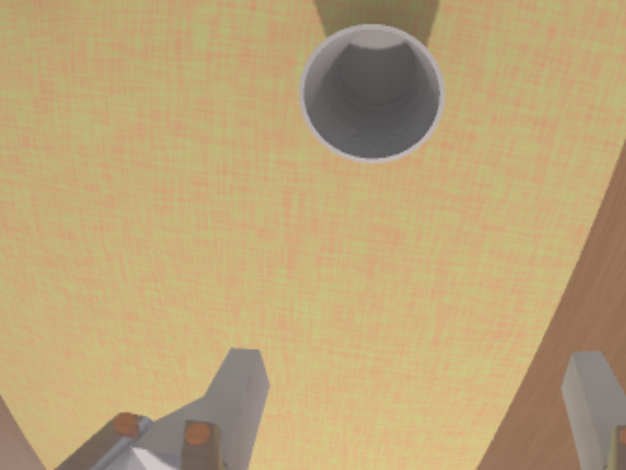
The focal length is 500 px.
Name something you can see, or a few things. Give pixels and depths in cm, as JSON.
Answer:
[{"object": "cup", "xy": [372, 93], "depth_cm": 35.3}]

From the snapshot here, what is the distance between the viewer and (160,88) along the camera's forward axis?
0.382 metres

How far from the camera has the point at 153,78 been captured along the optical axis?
1.243ft

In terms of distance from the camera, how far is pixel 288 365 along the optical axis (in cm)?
53.1

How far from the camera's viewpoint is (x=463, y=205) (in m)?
0.394

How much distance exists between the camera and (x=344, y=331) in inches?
19.31

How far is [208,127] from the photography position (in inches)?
15.52
